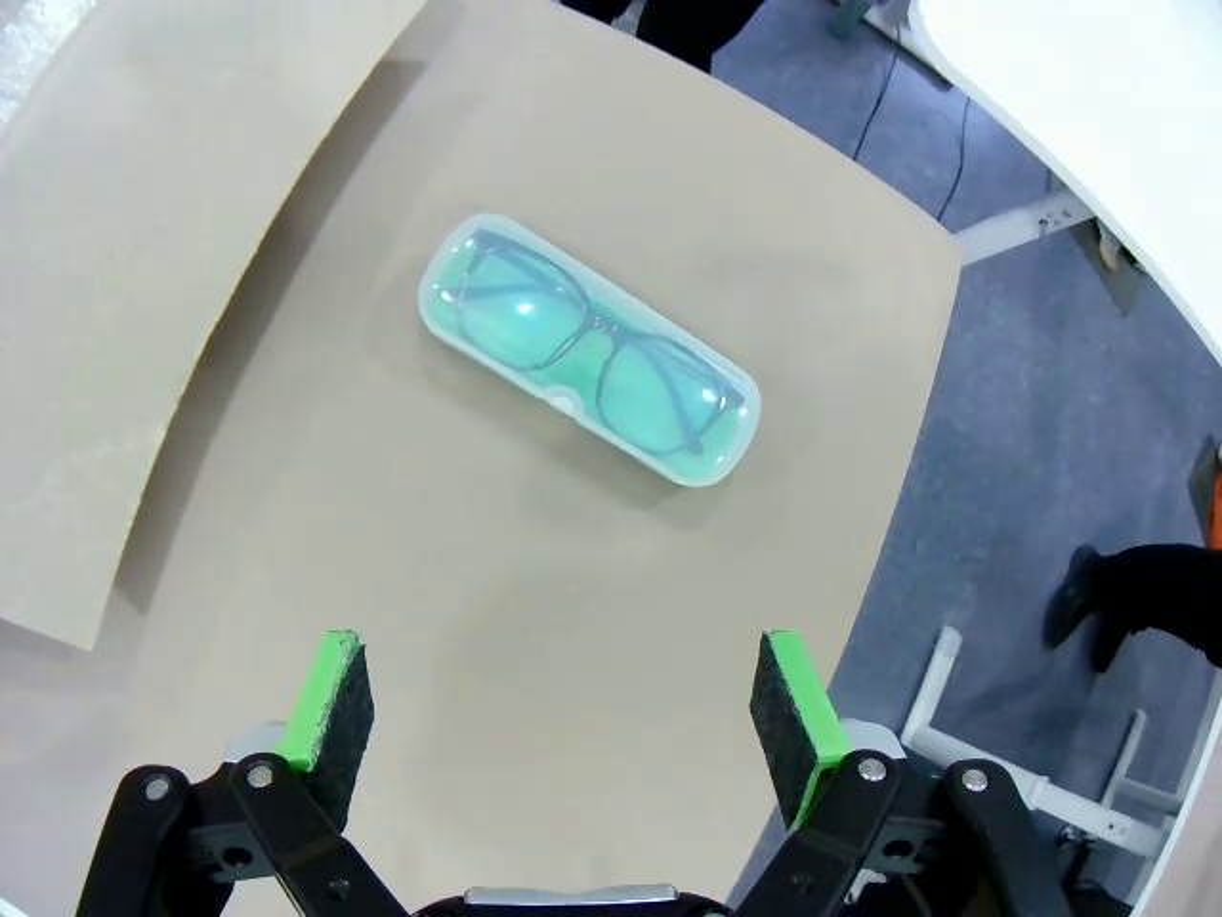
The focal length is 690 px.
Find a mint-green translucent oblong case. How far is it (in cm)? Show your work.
Position in the image: (516, 304)
Edge pixels: (436, 255), (747, 446)
Size in the image = sqrt((747 - 436)^2 + (446 - 255)^2) = 365 px
Actual size: about 16.1 cm
Depth = focal length * actual size / size in the image = 690 * 16.1 / 365 = 30.4 cm
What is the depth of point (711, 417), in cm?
30.5
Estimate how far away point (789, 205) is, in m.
0.350
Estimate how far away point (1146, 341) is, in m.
1.676
